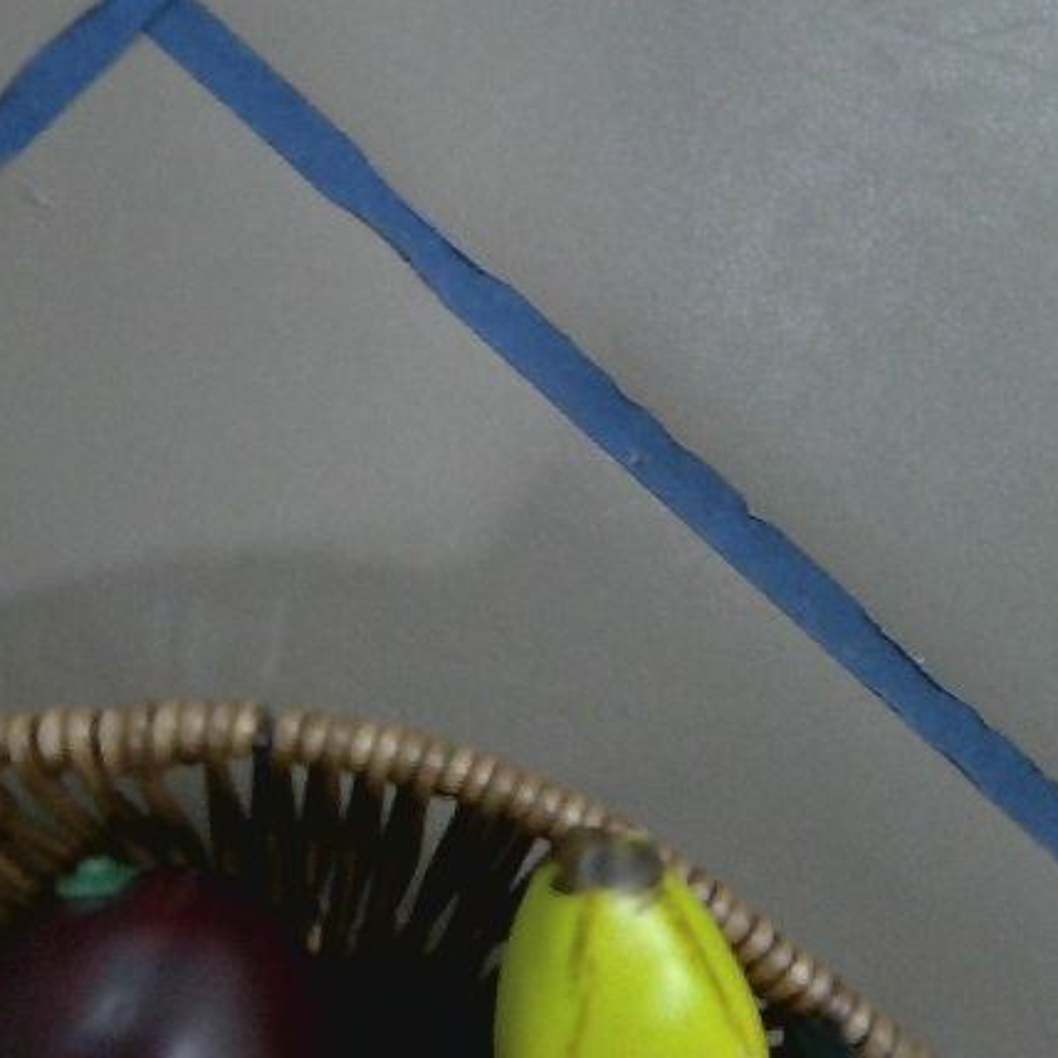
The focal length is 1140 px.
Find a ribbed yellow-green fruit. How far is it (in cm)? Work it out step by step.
Location: (619, 970)
Opposite edges: (507, 943), (725, 943)
Span in pixels = 725 − 507 = 218 px
True span ≈ 2.5 cm
Depth = focal length × true span ÷ span in pixels = 1140 × 2.5 ÷ 218 = 13.1 cm
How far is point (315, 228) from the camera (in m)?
0.192
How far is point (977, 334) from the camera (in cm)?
20.1
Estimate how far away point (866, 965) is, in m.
0.193
